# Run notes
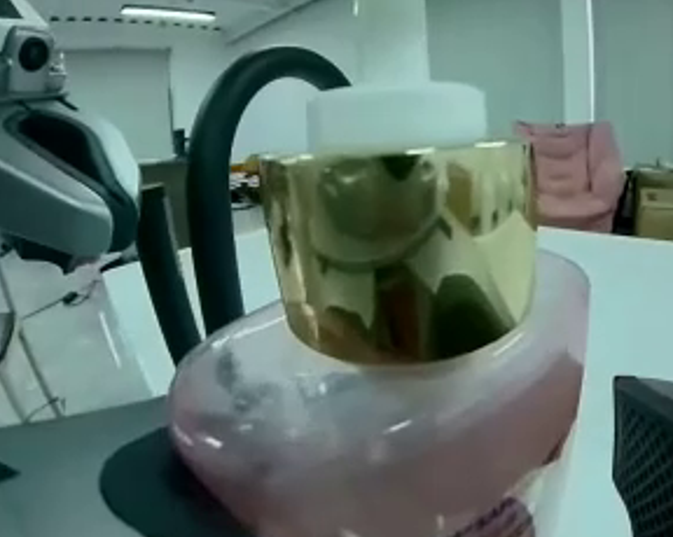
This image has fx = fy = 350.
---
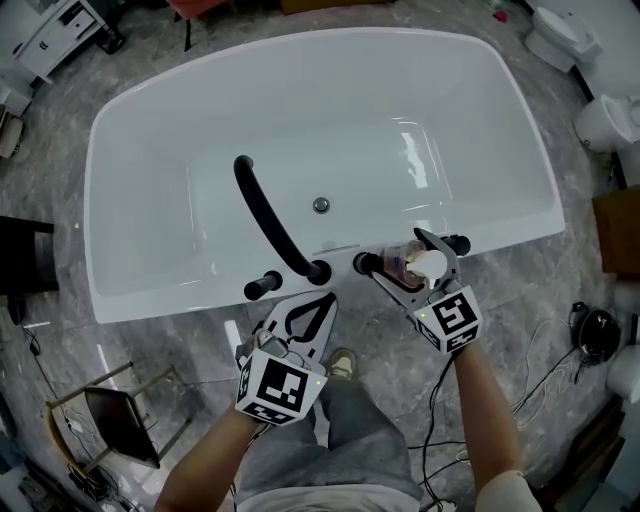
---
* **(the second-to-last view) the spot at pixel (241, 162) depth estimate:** 5.53 meters.
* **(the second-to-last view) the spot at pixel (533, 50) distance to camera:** 2.28 meters.
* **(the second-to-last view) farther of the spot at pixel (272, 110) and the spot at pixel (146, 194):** The spot at pixel (272, 110).
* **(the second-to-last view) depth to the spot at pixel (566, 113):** 2.23 meters.
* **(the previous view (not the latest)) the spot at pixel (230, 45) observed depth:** 5.07 meters.
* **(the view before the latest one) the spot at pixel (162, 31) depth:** 4.55 meters.
